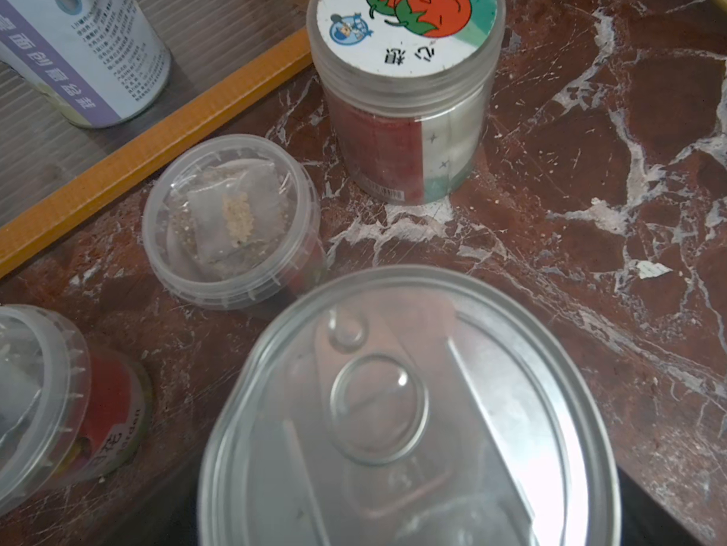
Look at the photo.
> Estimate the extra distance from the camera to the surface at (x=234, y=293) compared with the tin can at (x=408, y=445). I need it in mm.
75 millimetres.
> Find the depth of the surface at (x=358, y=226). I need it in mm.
226 millimetres.
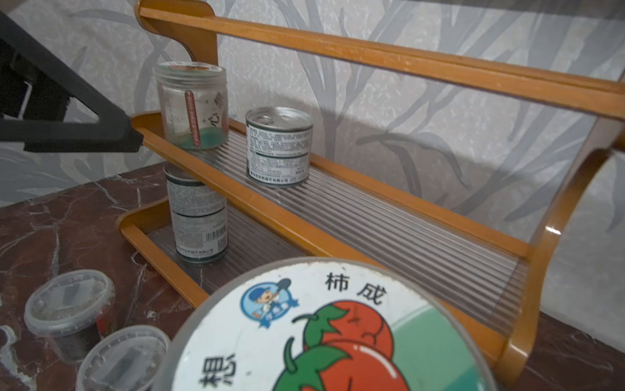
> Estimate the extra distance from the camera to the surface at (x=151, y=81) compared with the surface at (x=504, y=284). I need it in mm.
464 millimetres.
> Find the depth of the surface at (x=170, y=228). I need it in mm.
496 millimetres.
